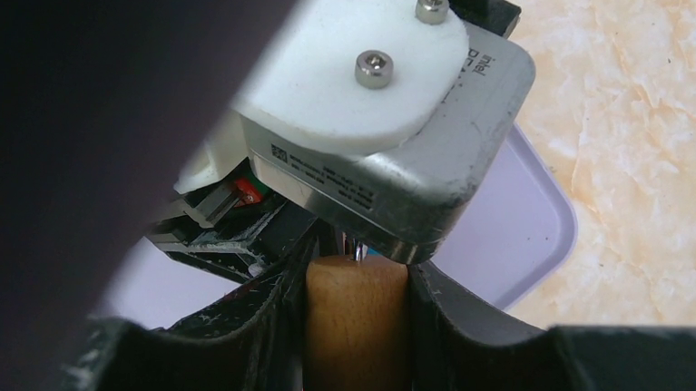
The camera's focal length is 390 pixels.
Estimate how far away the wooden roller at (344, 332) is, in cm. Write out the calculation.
Real size ≈ 2.7 cm
Edges: (306, 332), (408, 332)
Size in the image = 408 − 306 = 102 px
Distance = focal length × real size ÷ size in the image = 390 × 2.7 ÷ 102 = 10.3 cm
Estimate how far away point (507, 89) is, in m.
0.07
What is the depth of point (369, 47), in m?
0.06
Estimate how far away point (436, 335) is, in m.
0.08
